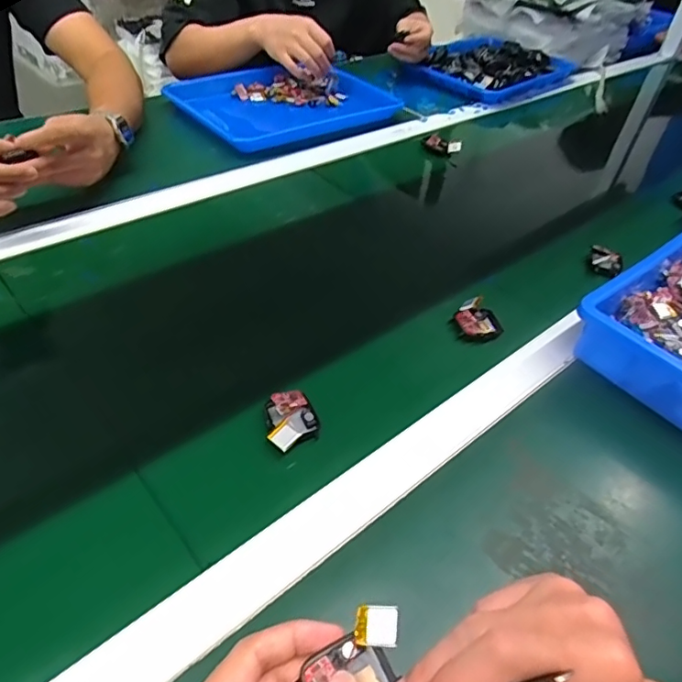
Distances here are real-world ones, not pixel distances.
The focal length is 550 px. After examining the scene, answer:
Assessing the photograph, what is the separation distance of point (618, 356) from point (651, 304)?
116mm

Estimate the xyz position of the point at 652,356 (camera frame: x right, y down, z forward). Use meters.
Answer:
(0.257, 0.012, 0.451)

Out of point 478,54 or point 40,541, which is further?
point 478,54

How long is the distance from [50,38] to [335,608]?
2.860 ft

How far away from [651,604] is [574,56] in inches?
45.73

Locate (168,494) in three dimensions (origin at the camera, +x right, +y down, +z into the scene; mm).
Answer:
(-122, 109, 387)

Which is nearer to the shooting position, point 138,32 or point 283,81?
point 283,81

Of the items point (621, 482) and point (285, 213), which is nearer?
point (621, 482)

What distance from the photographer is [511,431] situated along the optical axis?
45.9 centimetres

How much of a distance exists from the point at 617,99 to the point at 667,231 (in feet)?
2.40

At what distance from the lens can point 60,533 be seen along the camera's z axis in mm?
578

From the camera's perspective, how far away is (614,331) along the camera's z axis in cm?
46.9

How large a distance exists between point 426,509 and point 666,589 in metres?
0.17

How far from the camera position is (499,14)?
1.19 m

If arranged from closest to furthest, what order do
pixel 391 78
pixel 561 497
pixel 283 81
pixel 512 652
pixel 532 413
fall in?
pixel 512 652
pixel 561 497
pixel 532 413
pixel 283 81
pixel 391 78

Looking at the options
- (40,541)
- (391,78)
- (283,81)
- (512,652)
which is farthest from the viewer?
(391,78)

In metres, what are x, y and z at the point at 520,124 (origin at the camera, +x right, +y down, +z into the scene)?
(0.413, -0.499, 1.259)

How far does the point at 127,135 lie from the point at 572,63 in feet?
3.18

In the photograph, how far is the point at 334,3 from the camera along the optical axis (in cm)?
120.7

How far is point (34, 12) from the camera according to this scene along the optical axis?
0.83 m

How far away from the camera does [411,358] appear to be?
49.6 cm

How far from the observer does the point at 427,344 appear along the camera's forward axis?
1.674ft

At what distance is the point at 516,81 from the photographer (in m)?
1.01
